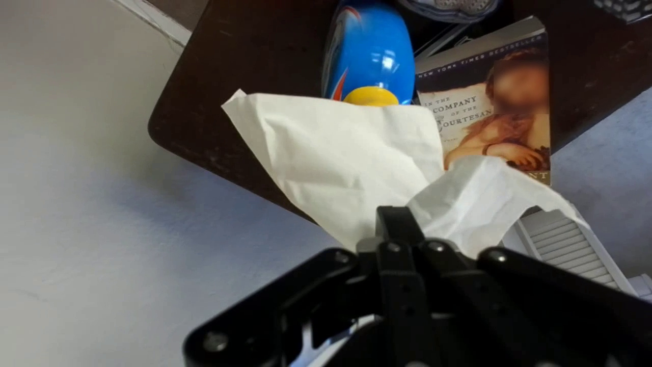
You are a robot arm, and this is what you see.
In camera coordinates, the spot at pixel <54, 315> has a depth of 53.6 centimetres.
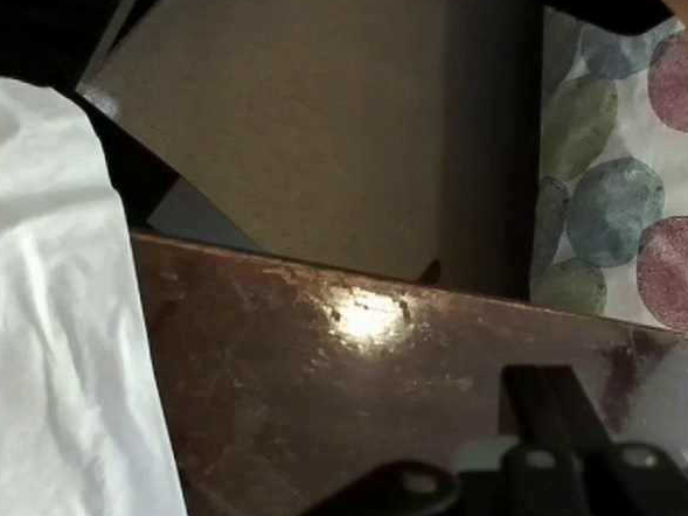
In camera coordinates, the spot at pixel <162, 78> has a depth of 113.2 centimetres.
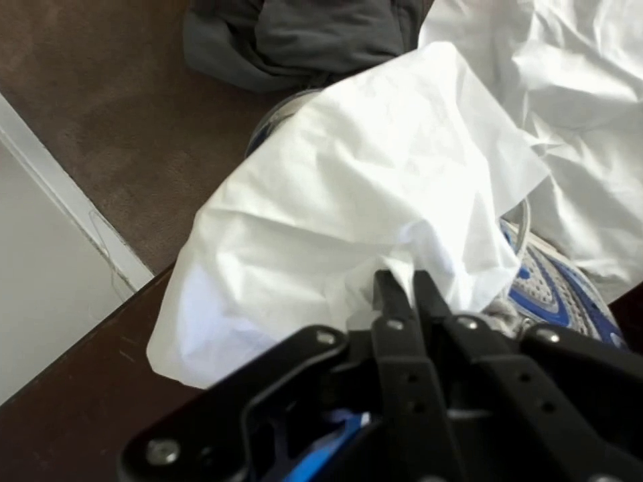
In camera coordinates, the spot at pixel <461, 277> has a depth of 17.4 centimetres.
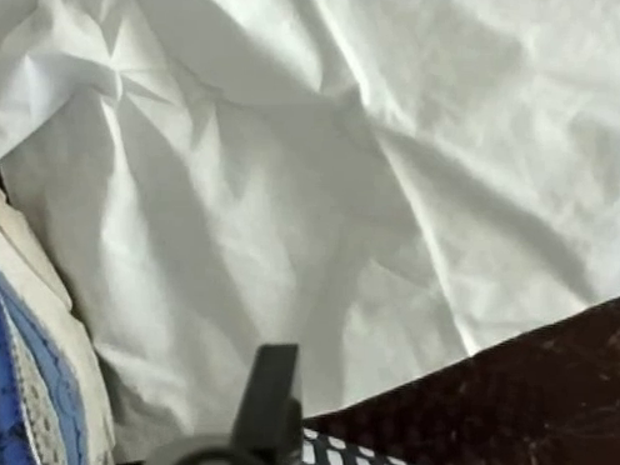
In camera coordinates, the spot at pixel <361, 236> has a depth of 24.3 centimetres.
